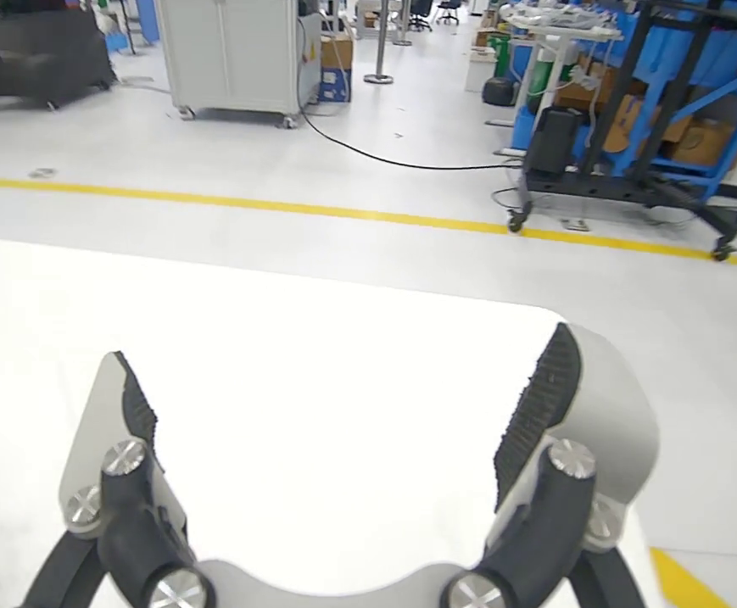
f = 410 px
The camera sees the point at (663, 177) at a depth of 223 cm.
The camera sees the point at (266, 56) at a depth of 266 cm.
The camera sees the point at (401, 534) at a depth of 26 cm.
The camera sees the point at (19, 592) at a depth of 19 cm.
